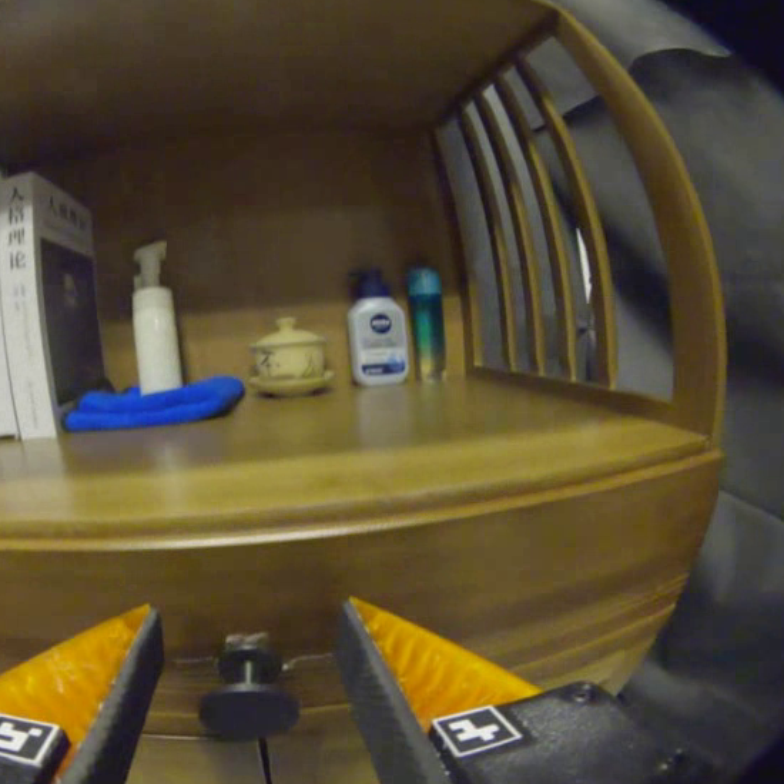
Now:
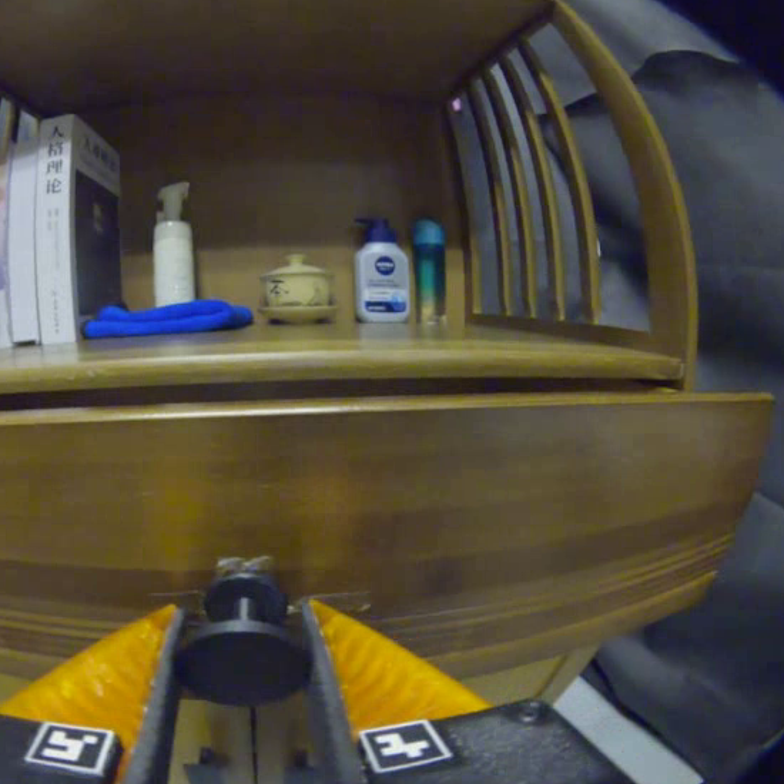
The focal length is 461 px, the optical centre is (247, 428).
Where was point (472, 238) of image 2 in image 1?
[471, 283]
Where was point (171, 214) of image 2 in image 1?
[149, 279]
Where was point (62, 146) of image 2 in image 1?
[23, 211]
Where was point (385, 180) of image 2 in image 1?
[375, 222]
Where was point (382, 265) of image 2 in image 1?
[378, 323]
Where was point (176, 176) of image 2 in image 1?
[151, 233]
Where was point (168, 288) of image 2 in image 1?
[153, 364]
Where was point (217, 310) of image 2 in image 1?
[204, 397]
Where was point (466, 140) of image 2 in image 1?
[460, 173]
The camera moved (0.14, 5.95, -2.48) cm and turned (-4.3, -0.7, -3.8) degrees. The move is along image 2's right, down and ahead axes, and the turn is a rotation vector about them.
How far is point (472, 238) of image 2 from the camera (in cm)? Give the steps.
Same point in image 1: (471, 283)
Lens distortion: too large to triangulate
Estimated depth ≈ 46.0 cm
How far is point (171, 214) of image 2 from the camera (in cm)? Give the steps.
Same point in image 1: (149, 279)
Lens distortion: too large to triangulate
Estimated depth ≈ 47.5 cm
